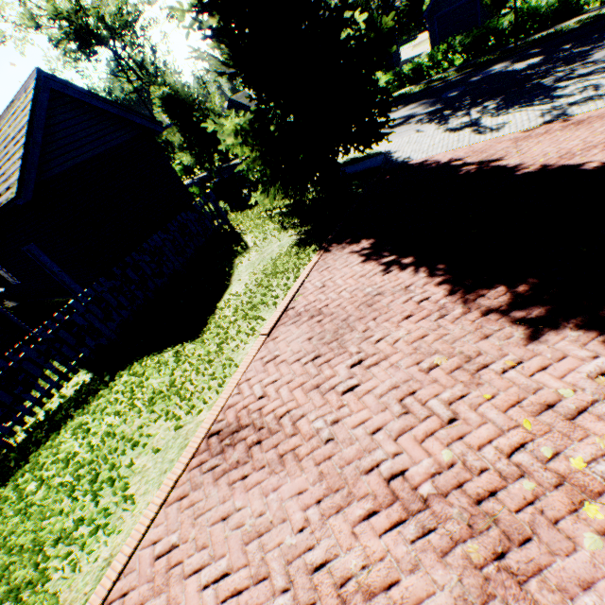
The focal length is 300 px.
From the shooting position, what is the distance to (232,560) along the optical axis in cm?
291

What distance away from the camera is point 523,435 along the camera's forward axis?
275 cm

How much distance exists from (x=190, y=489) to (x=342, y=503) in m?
1.95

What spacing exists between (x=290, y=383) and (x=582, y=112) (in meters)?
11.9

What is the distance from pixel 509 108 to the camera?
11555mm

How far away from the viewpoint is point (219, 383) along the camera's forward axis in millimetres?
5043

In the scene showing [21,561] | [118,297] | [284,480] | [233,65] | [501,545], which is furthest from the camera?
[233,65]

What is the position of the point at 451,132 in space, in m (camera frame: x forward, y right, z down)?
(12.13, 5.97, -6.81)

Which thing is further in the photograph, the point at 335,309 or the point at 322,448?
the point at 335,309

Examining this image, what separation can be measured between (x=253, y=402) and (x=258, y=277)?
163 inches

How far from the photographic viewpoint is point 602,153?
6469mm

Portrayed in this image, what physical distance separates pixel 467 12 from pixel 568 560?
37966 mm

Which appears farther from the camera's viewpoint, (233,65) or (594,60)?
(594,60)

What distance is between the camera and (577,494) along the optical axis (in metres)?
2.31

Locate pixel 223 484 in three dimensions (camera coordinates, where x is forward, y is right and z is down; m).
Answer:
(3.57, -0.93, 2.15)

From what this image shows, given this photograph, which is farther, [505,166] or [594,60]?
[594,60]

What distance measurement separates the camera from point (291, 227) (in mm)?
10133

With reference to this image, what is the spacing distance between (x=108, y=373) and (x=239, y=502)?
5.00m

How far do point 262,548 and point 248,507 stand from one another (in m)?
0.44

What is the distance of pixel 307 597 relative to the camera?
8.12 feet

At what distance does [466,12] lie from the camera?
26.1 m

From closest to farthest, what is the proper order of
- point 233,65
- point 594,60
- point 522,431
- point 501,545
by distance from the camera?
point 501,545 → point 522,431 → point 233,65 → point 594,60

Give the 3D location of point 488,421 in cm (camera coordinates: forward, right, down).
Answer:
(296, 182, 116)
